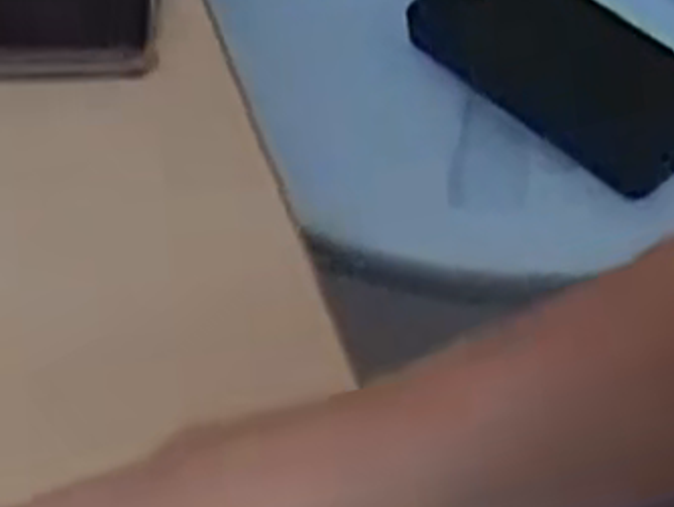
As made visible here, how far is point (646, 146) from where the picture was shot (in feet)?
2.279

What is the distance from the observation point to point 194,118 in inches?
24.40

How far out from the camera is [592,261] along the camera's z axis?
647 millimetres

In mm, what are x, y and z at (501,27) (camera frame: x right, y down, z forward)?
(83, -114, 717)

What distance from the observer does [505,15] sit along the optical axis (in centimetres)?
71.7

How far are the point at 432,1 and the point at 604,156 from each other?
0.393 feet

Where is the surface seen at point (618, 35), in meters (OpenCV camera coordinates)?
(0.140, -0.109, 0.702)

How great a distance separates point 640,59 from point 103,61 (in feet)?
0.866

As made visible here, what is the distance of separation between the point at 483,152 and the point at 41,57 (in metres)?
0.209

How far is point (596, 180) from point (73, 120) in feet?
0.776

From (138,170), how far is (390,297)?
0.419 ft

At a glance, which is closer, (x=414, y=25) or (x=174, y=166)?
(x=174, y=166)

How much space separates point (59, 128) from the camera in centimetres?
60.3

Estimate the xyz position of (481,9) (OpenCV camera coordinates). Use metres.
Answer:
(0.073, -0.123, 0.718)

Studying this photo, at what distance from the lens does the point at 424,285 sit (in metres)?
0.657

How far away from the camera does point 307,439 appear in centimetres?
40.7

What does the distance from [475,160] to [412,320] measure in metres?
0.083

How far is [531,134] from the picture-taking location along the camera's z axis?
0.694 m

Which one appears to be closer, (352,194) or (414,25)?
(352,194)

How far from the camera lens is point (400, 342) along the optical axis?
2.177ft
